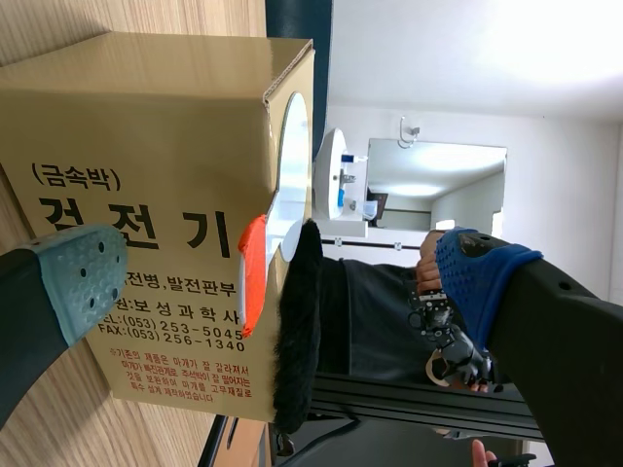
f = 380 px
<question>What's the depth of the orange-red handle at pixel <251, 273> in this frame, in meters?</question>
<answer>About 0.096 m.</answer>
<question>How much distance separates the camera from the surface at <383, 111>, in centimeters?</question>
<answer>About 258.2 cm.</answer>
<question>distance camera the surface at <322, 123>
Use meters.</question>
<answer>About 0.612 m.</answer>
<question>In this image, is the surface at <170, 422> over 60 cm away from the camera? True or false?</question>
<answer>False.</answer>
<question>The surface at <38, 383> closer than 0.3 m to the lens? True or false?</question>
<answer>True.</answer>
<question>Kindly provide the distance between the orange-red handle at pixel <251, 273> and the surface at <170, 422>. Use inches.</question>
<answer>About 10.9 in.</answer>
